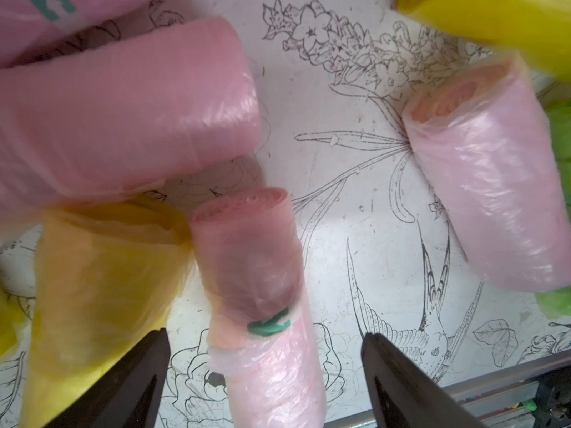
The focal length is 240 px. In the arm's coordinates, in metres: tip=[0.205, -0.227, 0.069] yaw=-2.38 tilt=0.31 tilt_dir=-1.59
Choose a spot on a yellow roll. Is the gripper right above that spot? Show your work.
Yellow roll: at (103, 282)
Where the gripper would land: (261, 323)
Gap right in the picture ≈ -0.059 m
Gap up in the picture ≈ 0.027 m
Picture right, in the arm's axes = (cos(yaw), sin(yaw)) = (cos(-2.38), sin(-2.38)) = (-0.724, -0.690)
Picture up, in the arm's axes = (-sin(yaw), cos(yaw)) = (0.690, -0.724)
Move = gap right * picture right + gap up * picture up = -0.059 * (-0.724, -0.690) + 0.027 * (0.690, -0.724) = (0.061, 0.021) m
Goal = tip + move = (0.205, -0.227) + (0.061, 0.021) = (0.266, -0.206) m
Distance to move = sqrt(0.061^2 + 0.021^2) = 0.065 m
Lined up (within 0.02 m)? 0.065 >= 0.02, so no
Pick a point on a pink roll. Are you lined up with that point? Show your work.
Pink roll: at (254, 282)
Where the gripper would land: (261, 323)
Gap right in the picture ≈ -0.003 m
Gap up in the picture ≈ 0.018 m
Picture right, in the arm's axes = (cos(yaw), sin(yaw)) = (cos(-2.38), sin(-2.38)) = (-0.724, -0.690)
Picture up, in the arm's axes = (-sin(yaw), cos(yaw)) = (0.690, -0.724)
Move = gap right * picture right + gap up * picture up = -0.003 * (-0.724, -0.690) + 0.018 * (0.690, -0.724) = (0.015, -0.011) m
Goal = tip + move = (0.205, -0.227) + (0.015, -0.011) = (0.220, -0.238) m
Distance to move = sqrt(0.015^2 + (-0.011)^2) = 0.019 m
Lined up (within 0.02 m)? 0.019 < 0.02, so yes
